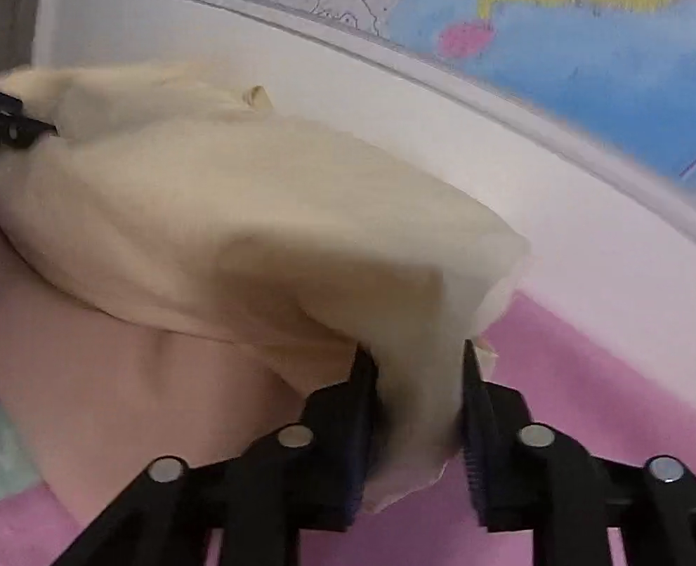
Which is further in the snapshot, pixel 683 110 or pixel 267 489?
pixel 683 110

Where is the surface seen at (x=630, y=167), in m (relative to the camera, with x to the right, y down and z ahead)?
(0.152, -0.062, 0.192)

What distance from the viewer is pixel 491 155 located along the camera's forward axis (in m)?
0.245

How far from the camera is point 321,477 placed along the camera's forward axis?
0.074 m

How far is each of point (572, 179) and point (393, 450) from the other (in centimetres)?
19.0

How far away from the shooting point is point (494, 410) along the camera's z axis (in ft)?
0.285

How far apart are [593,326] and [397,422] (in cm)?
18.1

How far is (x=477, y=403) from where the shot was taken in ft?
0.295

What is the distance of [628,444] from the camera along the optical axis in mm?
178

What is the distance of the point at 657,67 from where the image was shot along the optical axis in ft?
0.492

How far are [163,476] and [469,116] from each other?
25.1 cm

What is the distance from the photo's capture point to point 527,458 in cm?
7.1

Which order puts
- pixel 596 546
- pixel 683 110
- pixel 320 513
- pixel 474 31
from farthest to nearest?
pixel 474 31 → pixel 683 110 → pixel 320 513 → pixel 596 546

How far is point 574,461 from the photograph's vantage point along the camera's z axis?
0.066m

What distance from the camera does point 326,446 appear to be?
0.263 feet

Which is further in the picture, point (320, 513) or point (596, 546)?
point (320, 513)

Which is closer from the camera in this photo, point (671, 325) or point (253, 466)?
point (253, 466)

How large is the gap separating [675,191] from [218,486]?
0.787ft

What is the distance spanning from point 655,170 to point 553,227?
0.070 meters

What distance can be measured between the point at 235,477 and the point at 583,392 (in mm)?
200

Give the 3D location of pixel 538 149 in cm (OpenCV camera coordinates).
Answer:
(10.9, -7.8, 22.5)

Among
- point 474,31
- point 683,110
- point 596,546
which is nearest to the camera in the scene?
point 596,546

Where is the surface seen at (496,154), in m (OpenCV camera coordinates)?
(0.089, -0.078, 0.242)
